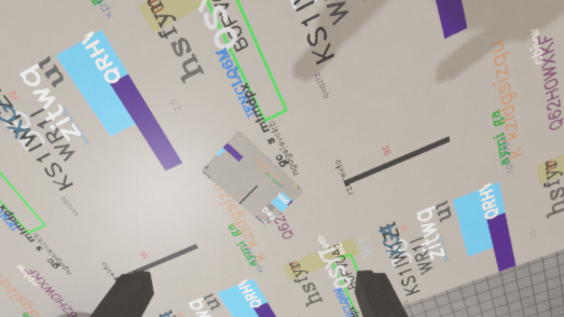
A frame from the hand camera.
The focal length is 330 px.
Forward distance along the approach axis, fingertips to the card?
About 17.8 cm, forward only.
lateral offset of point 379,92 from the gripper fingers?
10.1 cm to the right, roughly.
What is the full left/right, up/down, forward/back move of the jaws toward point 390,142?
Looks like 11.7 cm to the right, 2.4 cm up and 17.8 cm forward.
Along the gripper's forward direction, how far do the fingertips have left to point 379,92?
17.7 cm along the approach axis.
